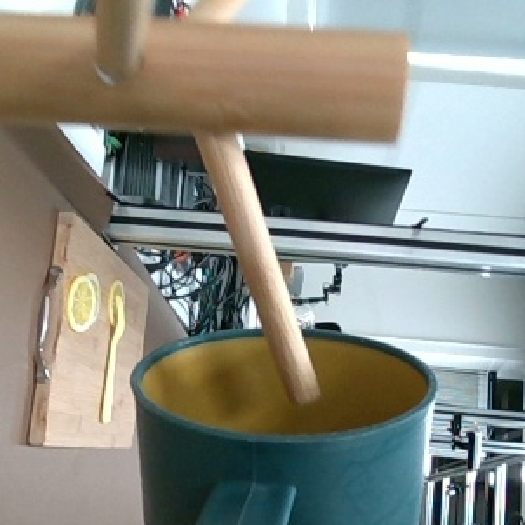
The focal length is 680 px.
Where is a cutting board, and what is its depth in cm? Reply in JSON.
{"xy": [66, 419], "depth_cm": 71.3}
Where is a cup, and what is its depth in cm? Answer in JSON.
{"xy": [263, 487], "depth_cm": 14.3}
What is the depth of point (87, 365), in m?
0.760
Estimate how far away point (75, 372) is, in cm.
72.5
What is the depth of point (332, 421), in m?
0.208
